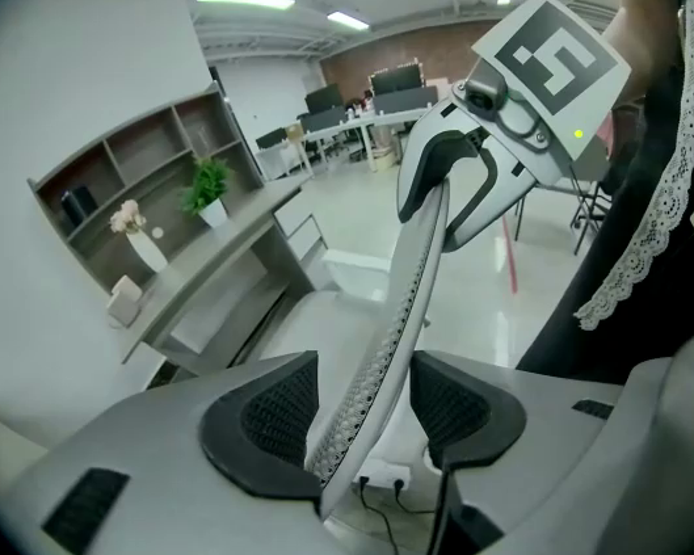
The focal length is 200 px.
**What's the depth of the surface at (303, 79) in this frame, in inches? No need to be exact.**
132

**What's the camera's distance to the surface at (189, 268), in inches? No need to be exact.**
22

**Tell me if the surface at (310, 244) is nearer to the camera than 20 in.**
no

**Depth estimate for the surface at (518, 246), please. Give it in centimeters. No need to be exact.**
101

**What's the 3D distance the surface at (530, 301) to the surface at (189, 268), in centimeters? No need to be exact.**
147

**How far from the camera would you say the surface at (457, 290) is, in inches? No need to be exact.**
39

